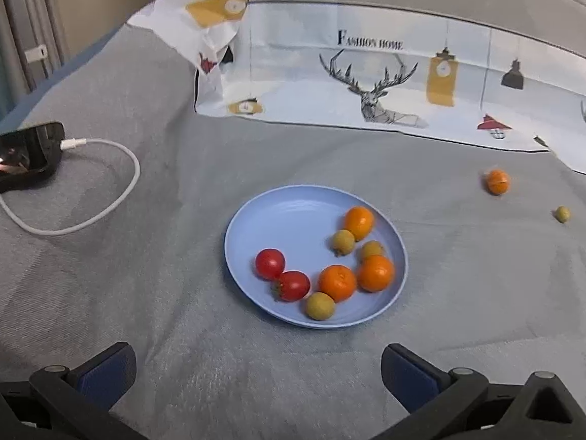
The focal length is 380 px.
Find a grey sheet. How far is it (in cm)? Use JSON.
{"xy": [510, 292], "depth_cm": 38.2}
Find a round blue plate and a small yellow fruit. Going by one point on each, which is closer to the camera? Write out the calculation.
Round blue plate: pixel (296, 221), depth ≈ 44.2 cm
Small yellow fruit: pixel (321, 306), depth ≈ 35.2 cm
Comparison: 35.2 < 44.2
Answer: small yellow fruit
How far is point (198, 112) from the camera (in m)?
0.574
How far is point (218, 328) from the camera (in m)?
0.354
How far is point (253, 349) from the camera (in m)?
0.342
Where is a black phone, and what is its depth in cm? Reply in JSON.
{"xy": [19, 159], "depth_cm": 25.4}
